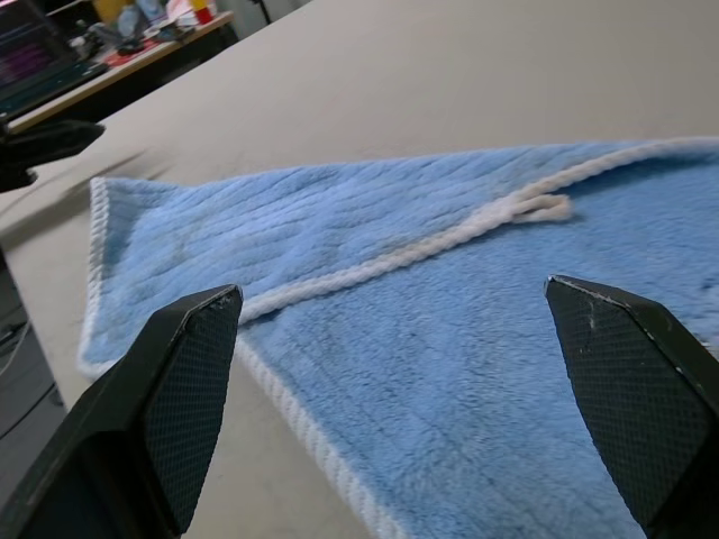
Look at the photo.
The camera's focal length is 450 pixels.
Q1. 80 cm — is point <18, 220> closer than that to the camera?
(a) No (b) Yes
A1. b

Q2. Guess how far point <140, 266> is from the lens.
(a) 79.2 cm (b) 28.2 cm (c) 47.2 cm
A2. b

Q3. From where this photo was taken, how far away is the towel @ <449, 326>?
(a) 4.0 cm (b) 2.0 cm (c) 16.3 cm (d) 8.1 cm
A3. c

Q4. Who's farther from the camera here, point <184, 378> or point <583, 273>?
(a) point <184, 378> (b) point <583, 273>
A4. b

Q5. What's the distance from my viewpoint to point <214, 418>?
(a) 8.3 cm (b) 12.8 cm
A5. a

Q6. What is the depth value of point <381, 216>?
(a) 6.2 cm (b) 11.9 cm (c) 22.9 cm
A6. c

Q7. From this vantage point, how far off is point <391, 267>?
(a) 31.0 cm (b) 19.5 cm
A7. b

